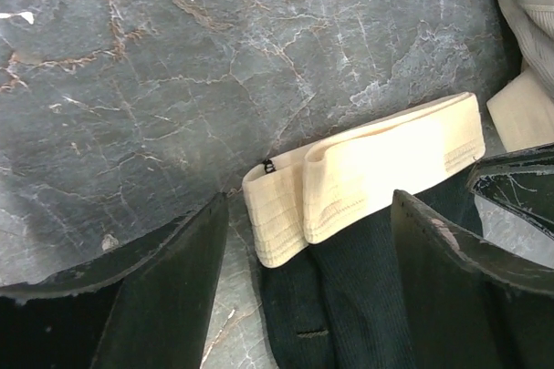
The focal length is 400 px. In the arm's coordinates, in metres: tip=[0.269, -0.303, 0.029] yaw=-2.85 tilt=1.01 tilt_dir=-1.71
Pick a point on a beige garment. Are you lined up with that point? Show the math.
Beige garment: pixel (333, 181)
Where the gripper would land if lowered straight down: (297, 198)
Gap right in the picture ≈ 0.017 m
Gap up in the picture ≈ 0.007 m
Picture right, in the arm's axes = (cos(yaw), sin(yaw)) = (cos(-2.85), sin(-2.85)) = (-0.958, -0.287)
Picture up, in the arm's axes = (-sin(yaw), cos(yaw)) = (0.287, -0.958)
Move = gap right · picture right + gap up · picture up = 0.017 · (-0.958, -0.287) + 0.007 · (0.287, -0.958) = (-0.014, -0.012) m
Goal = tip + move = (0.269, -0.303) + (-0.014, -0.012) = (0.255, -0.315) m
Distance to move = √((-0.014)² + (-0.012)²) = 0.018 m
Lined up (within 0.02 m)? 0.018 < 0.02, so yes
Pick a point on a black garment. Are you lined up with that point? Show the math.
Black garment: pixel (333, 305)
Where the gripper would land if lowered straight down: (297, 198)
Gap right in the picture ≈ 0.020 m
Gap up in the picture ≈ -0.048 m
Picture right, in the arm's axes = (cos(yaw), sin(yaw)) = (cos(-2.85), sin(-2.85)) = (-0.958, -0.287)
Picture up, in the arm's axes = (-sin(yaw), cos(yaw)) = (0.287, -0.958)
Move = gap right · picture right + gap up · picture up = 0.020 · (-0.958, -0.287) + (-0.048) · (0.287, -0.958) = (-0.033, 0.040) m
Goal = tip + move = (0.269, -0.303) + (-0.033, 0.040) = (0.236, -0.263) m
Distance to move = √((-0.033)² + 0.040²) = 0.052 m
Lined up (within 0.02 m)? 0.052 ≥ 0.02, so no
